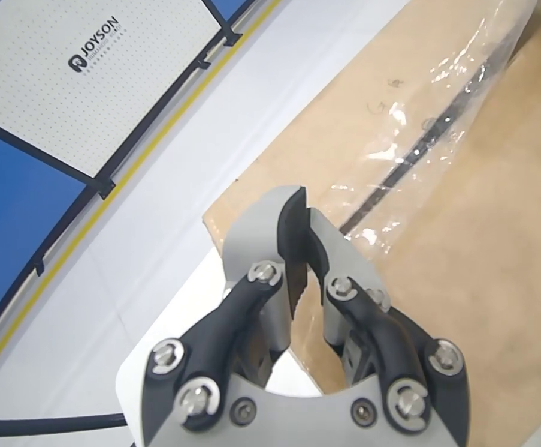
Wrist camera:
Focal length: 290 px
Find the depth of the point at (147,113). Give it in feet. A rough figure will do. Approx. 7 feet.
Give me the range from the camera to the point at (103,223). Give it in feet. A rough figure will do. Approx. 7 feet.
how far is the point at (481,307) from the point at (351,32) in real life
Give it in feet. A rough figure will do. Approx. 6 feet.
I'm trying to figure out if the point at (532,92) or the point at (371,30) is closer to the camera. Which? The point at (532,92).
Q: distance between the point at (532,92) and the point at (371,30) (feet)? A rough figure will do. Approx. 5 feet.
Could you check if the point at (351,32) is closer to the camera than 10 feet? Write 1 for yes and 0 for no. 1
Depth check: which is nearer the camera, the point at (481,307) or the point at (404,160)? The point at (481,307).
